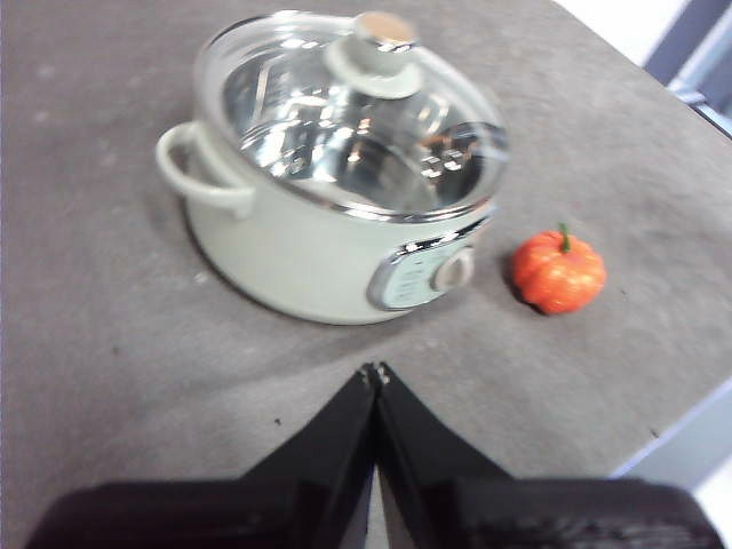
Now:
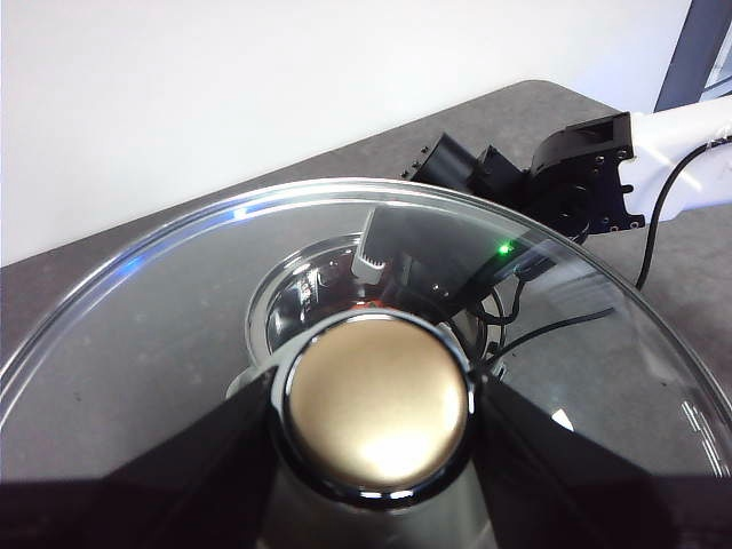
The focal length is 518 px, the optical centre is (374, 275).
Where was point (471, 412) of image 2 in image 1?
on the gripper
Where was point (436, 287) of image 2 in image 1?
out of view
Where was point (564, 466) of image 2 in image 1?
on the gripper
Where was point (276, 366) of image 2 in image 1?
moved
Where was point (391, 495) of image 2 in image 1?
moved
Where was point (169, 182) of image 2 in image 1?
out of view
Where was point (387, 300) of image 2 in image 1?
out of view
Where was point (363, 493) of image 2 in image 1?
moved
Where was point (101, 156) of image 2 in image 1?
out of view
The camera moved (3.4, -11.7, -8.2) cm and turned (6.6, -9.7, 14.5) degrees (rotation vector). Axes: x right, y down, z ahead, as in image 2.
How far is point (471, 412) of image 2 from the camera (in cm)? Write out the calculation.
Same point in image 1: it moves with the camera, so can't triangulate
Depth by eye: about 11.0 cm
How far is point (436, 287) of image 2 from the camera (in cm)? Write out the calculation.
Same point in image 1: out of view, so can't triangulate
Depth by eye: about 24.6 cm
